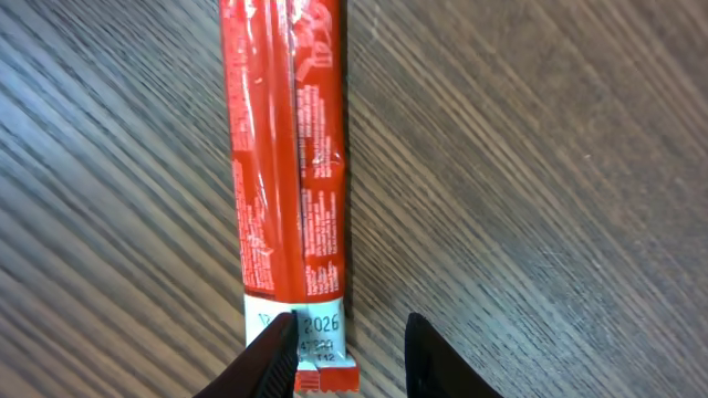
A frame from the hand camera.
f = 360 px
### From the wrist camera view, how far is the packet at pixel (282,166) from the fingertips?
0.046 m

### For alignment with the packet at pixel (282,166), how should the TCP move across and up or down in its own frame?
left by 0.017 m and up by 0.041 m

